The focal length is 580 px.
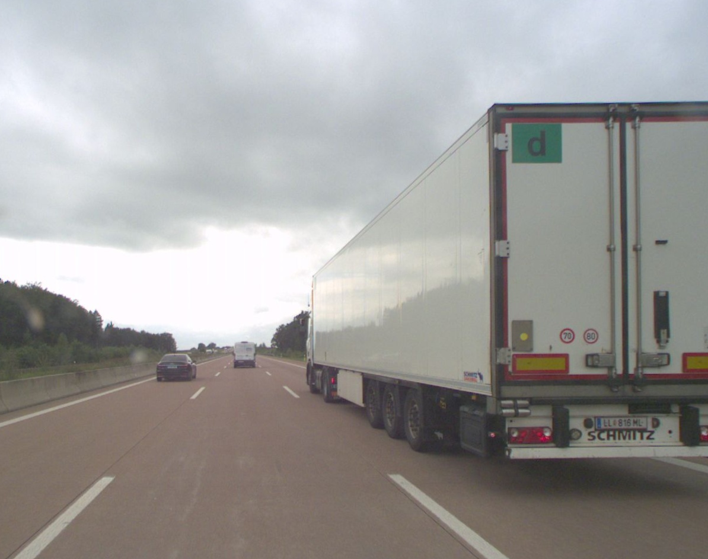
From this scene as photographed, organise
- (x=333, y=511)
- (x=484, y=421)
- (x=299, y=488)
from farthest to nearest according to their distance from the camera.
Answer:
(x=484, y=421)
(x=299, y=488)
(x=333, y=511)

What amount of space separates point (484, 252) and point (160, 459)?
199 inches

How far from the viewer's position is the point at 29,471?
656 centimetres

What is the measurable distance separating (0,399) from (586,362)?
13926mm

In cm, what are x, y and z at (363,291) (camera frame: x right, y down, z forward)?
(14, 25, 1195)

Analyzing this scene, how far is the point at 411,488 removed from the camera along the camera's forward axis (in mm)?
6306

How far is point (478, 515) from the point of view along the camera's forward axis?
5.33m

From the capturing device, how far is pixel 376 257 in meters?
10.8

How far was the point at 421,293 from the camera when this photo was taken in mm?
8289

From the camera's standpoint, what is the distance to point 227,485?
6.17m

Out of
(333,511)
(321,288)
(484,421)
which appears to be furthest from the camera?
(321,288)

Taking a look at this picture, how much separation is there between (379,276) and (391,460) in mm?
3586

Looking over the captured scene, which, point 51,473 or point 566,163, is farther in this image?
point 51,473

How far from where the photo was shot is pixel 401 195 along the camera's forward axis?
940 centimetres

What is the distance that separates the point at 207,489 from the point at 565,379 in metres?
3.68

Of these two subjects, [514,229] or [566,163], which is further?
[514,229]

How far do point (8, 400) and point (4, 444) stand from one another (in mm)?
6173

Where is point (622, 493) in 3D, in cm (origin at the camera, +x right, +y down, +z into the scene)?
(272, 222, 646)

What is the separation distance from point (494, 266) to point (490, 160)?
1.06 metres

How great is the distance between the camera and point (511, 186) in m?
5.87

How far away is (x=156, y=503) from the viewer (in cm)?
525

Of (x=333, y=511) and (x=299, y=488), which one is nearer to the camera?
(x=333, y=511)

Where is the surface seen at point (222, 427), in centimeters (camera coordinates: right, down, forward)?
(-264, 294, 1114)
